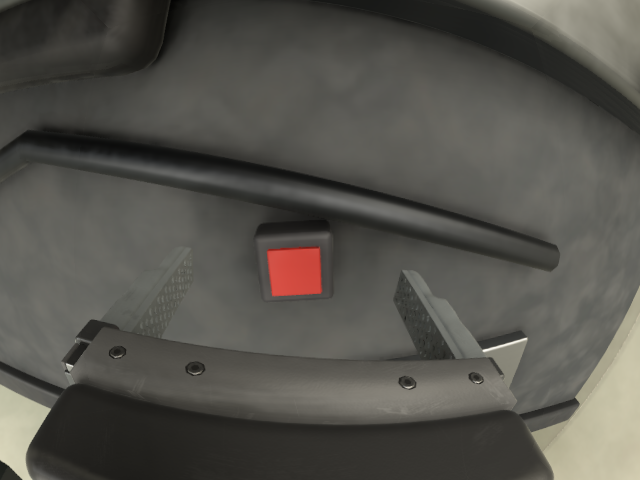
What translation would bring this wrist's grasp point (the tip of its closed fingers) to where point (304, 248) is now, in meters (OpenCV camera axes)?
(0.004, -0.014, 0.008)

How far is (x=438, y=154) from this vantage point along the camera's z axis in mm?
183

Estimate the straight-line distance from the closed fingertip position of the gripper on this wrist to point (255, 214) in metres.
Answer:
0.053

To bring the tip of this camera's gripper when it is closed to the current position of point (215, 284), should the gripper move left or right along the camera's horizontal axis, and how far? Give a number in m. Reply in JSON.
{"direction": "left", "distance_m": 0.060}

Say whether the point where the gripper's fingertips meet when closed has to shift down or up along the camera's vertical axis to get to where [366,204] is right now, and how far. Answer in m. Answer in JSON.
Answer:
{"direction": "up", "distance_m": 0.038}

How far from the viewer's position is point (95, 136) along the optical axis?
162 millimetres

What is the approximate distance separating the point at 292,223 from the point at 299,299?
4.6cm

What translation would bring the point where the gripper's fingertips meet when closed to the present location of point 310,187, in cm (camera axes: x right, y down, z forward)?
(0.7, -4.7, 0.3)

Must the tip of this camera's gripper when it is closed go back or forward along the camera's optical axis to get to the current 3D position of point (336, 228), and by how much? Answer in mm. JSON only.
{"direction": "forward", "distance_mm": 35}

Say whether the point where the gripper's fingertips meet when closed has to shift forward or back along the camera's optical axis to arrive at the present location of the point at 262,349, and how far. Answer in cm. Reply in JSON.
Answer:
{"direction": "forward", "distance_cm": 6.8}

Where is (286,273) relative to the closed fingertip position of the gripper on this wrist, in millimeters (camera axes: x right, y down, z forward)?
(-6, 0, 12)

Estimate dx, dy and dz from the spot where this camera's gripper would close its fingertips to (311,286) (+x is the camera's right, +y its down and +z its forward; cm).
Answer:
(0.7, 0.8, 1.6)

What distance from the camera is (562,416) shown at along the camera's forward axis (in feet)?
1.034

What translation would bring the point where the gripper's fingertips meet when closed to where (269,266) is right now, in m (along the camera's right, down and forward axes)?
(-0.016, -0.004, 0.010)

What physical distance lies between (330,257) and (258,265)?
0.041 metres

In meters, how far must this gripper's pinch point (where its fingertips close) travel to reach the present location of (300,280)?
0.015

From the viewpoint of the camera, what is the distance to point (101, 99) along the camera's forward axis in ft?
0.503

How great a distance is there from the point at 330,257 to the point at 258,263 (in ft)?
0.135

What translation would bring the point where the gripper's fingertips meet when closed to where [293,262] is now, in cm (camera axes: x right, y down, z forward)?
(-0.2, -0.7, 1.0)

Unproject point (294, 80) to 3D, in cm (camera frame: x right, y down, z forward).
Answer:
(-1.5, -9.1, 16.2)
